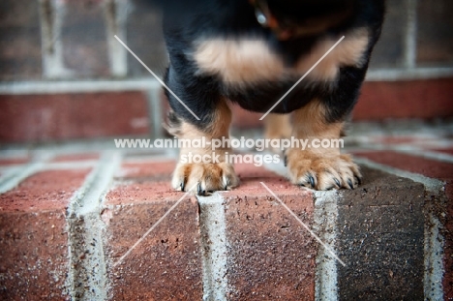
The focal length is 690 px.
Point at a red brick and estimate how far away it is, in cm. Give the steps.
Location: (147, 169)
Edges: (118, 172), (175, 165)
Span in pixels = sqrt((175 - 118)**2 + (172 - 165)**2) = 57 px
Real span ~ 4.2 cm
Distance = focal length * real span / span in pixels = 690 * 4.2 / 57 = 50.8 cm
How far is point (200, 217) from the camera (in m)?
0.396
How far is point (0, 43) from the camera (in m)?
0.635
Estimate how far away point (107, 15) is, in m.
0.655
